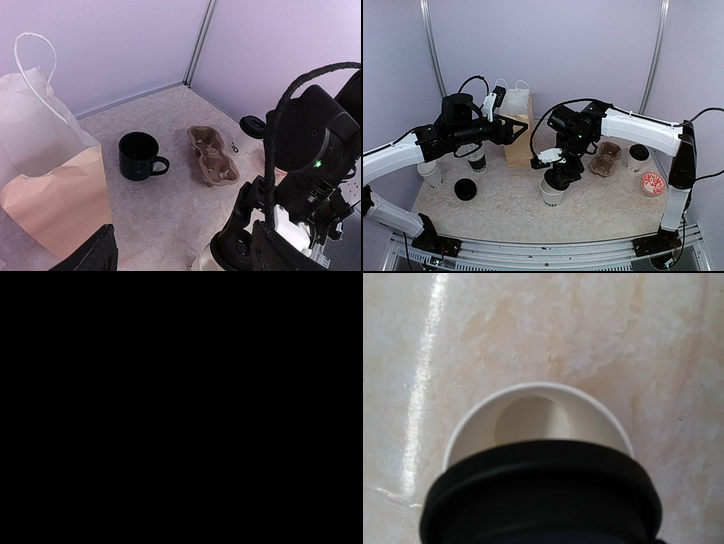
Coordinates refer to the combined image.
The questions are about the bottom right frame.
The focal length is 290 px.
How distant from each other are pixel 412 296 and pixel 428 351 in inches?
1.91

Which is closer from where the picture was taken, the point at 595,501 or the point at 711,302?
the point at 595,501

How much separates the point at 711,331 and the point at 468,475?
0.823 feet

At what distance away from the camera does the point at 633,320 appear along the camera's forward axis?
0.747 feet

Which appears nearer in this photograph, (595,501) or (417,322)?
(595,501)

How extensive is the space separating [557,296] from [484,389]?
0.10m

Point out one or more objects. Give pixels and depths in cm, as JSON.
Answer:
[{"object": "black lid", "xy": [543, 499], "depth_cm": 7.1}]

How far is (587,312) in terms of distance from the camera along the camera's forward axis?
0.738 ft

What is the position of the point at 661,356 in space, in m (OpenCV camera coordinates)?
(0.104, -0.044, 0.233)

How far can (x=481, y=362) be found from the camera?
0.23m

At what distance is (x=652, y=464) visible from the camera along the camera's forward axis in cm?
24.3

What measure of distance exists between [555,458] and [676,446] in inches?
8.15

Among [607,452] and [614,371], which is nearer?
[607,452]

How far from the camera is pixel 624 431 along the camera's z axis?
0.24m

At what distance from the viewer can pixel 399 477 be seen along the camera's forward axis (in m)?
0.23

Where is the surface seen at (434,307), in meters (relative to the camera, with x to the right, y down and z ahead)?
(-0.086, -0.081, 0.218)

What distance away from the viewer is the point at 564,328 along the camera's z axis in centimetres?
22.6

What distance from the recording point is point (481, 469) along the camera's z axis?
0.07 meters
